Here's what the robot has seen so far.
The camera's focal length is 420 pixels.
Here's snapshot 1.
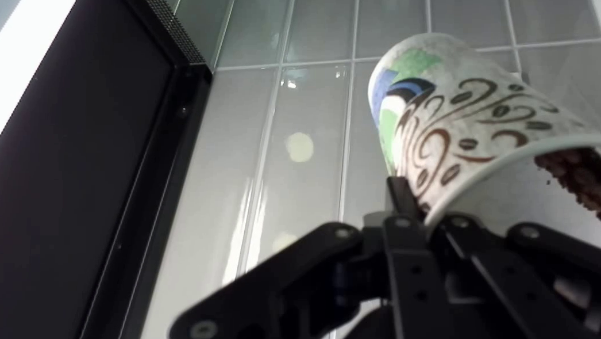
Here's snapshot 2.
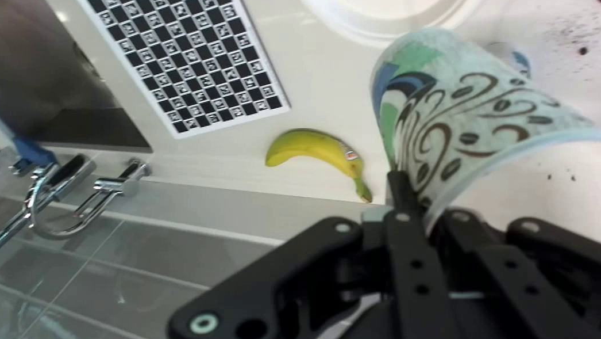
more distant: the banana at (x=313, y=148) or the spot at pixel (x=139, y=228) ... The spot at pixel (x=139, y=228)
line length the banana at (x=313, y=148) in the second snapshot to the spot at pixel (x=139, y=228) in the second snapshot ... 487 mm
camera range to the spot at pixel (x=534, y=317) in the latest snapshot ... 77 mm
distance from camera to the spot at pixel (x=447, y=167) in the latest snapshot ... 126 mm
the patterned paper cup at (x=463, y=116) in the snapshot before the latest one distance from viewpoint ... 134 mm
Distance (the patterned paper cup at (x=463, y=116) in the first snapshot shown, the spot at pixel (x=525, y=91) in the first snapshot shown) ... 25 mm
